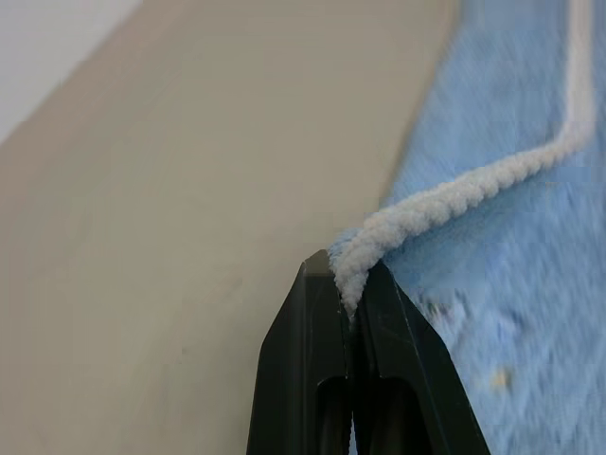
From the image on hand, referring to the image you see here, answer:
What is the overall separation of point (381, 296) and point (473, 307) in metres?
0.06

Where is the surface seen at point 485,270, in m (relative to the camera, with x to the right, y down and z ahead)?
(0.055, 0.013, 0.113)

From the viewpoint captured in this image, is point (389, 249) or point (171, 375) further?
point (171, 375)

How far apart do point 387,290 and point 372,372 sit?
0.058 feet

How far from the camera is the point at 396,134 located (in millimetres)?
172

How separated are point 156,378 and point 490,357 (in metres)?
0.14

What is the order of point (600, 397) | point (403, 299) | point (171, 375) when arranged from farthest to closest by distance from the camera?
1. point (171, 375)
2. point (600, 397)
3. point (403, 299)

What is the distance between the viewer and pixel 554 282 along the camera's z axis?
113mm

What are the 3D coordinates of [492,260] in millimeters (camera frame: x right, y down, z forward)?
(58, 9, 114)

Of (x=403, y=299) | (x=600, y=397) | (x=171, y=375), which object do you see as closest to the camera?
(x=403, y=299)

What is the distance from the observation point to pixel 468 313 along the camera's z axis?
11.1cm

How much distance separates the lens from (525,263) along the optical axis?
0.11 metres

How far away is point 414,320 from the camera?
2.71 inches

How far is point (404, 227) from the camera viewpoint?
0.265ft

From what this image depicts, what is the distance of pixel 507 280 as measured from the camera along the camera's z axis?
11.3cm

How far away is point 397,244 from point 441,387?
3.1cm

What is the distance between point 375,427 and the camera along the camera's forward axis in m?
0.06

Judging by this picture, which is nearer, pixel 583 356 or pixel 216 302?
pixel 583 356

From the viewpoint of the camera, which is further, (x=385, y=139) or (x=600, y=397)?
(x=385, y=139)

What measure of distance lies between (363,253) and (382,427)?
0.107 ft

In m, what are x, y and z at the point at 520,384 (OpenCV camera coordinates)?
(0.062, 0.044, 0.105)

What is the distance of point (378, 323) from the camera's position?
0.07 m
